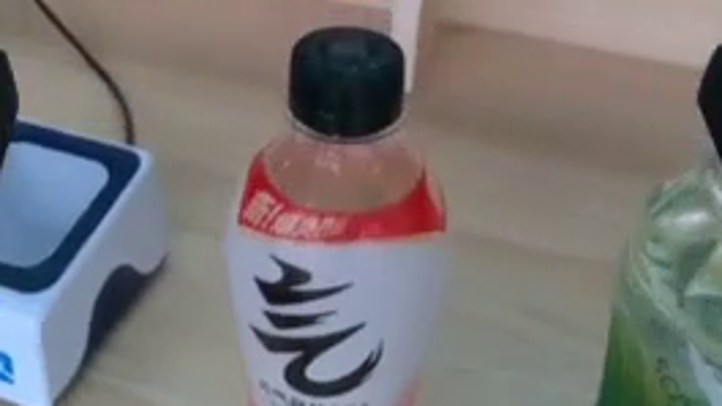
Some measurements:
(1) please estimate depth for point <145, 290>
A) 63.4 inches
B) 33.7 inches
C) 17.9 inches
Solution: C
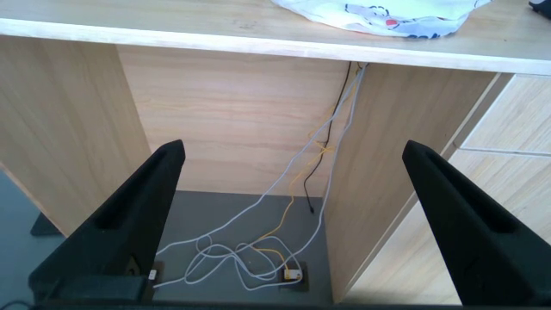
(2) please estimate depth for point <54, 105>
A) 14.3 inches
B) 25.7 inches
Solution: B
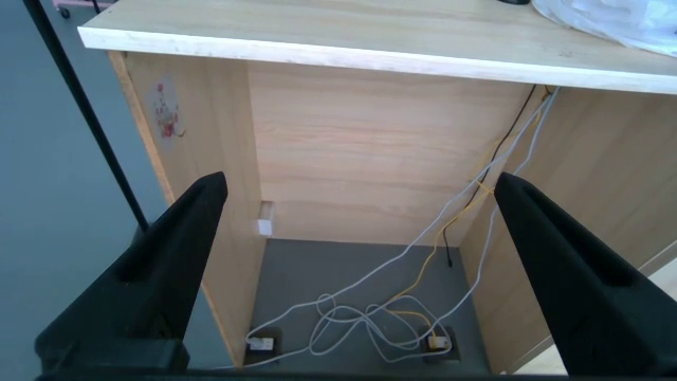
(3) please estimate depth for point <574, 204>
A) 31.6 inches
B) 61.2 inches
Solution: A
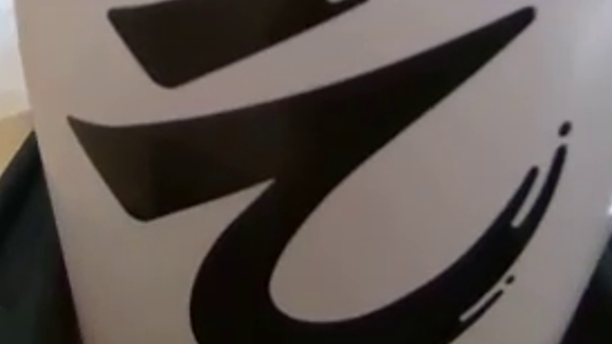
(4) please estimate depth for point <519, 182>
A) 2.6 inches
B) 1.2 inches
Solution: A
